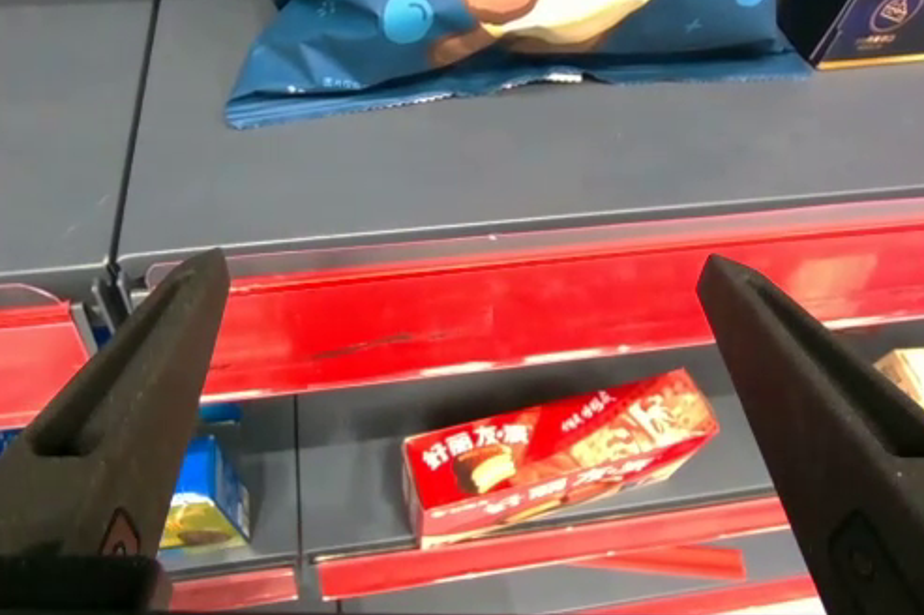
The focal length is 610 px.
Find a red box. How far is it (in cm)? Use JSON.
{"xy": [568, 447], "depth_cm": 45.6}
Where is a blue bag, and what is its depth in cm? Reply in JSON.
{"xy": [521, 10], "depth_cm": 17.9}
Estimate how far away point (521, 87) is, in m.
0.220
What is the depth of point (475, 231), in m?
0.180
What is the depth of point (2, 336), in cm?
17.0
